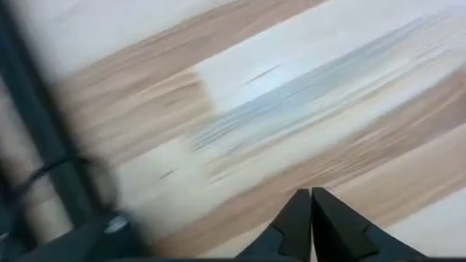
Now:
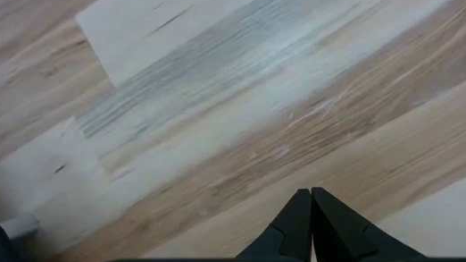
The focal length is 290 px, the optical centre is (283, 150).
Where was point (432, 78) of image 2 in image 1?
[437, 123]
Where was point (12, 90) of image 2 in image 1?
[140, 114]
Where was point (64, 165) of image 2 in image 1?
[172, 171]
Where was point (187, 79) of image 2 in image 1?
[272, 114]
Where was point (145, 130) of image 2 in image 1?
[237, 148]
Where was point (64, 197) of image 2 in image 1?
[169, 194]
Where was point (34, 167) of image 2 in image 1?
[148, 171]
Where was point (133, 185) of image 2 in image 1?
[224, 188]
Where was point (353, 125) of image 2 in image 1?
[385, 152]
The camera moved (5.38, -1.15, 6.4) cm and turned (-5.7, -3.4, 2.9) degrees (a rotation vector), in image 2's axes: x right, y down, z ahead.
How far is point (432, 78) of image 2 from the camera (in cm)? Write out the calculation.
Match in image 1: (437, 123)
Lens distortion: small
With the camera's turn undone = (437, 123) rotated by (5.7, 3.4, -2.9) degrees = (460, 83)
Shift in x = 460 − 432 = 28 px
Pixels from centre = 460 − 283 = 177 px
Depth = (focal length × move right − pixels from centre × move ahead) / shift = (290 × 5.38 − 177 × 6.4) / 28 = (1560.2 − 1132.8) / 28 = 427.4 / 28 = 15.3 cm
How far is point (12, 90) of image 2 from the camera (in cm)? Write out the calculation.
Match in image 1: (140, 114)
Lens distortion: small
With the camera's turn undone = (140, 114) rotated by (5.7, 3.4, -2.9) degrees = (156, 92)
Shift in x = 156 − 12 = 144 px
Pixels from centre = 156 − 283 = -127 px
Depth = (focal length × move right − pixels from centre × move ahead) / shift = (290 × 5.38 − (-127) × 6.4) / 144 = (1560.2 − (-812.8)) / 144 = 2373 / 144 = 16.5 cm
